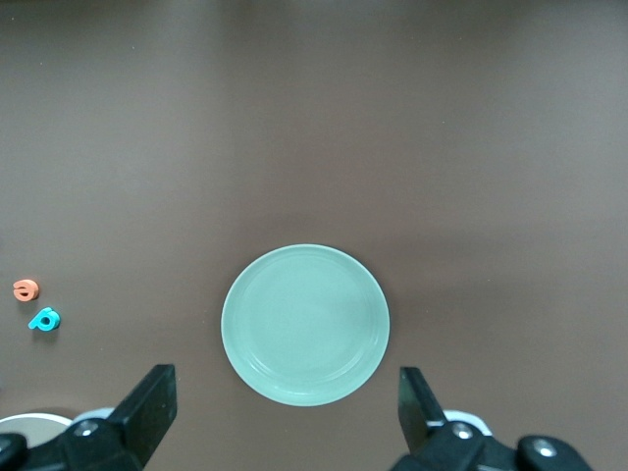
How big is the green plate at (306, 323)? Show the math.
True size ≈ 20.0 cm
Opposite edges: (222, 325), (389, 325)
Size in pixels = 389 - 222 = 167 px
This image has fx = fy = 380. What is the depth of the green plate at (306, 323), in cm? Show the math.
Depth = focal length × true size / size in pixels = 380 × 20.0 / 167 = 45.5 cm
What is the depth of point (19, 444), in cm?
9.9
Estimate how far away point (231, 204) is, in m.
0.46
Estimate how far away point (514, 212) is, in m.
0.46
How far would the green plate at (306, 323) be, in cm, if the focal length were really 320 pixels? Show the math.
Depth = focal length × true size / size in pixels = 320 × 20.0 / 167 = 38.3 cm
